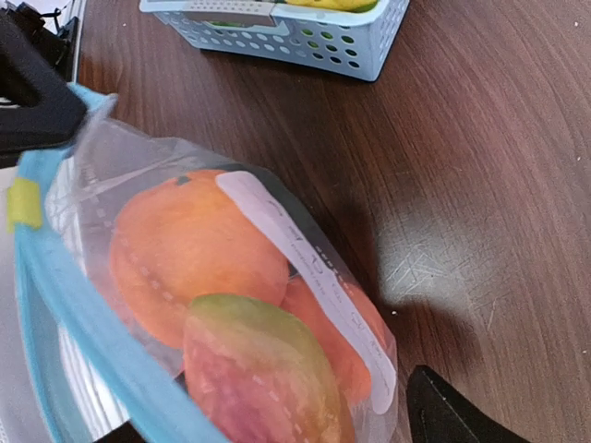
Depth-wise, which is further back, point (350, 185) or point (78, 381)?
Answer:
point (78, 381)
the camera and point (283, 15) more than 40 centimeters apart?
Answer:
no
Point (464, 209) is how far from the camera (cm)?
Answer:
19.7 centimeters
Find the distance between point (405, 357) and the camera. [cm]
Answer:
19.3 centimeters
